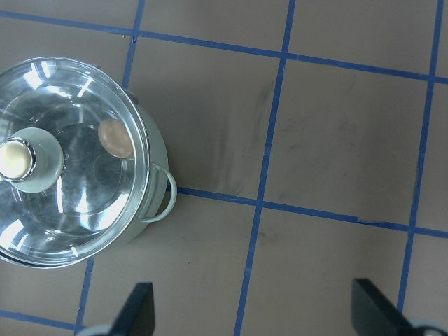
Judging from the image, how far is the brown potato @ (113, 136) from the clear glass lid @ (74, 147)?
~5.2 centimetres
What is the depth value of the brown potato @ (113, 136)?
43.6 centimetres.
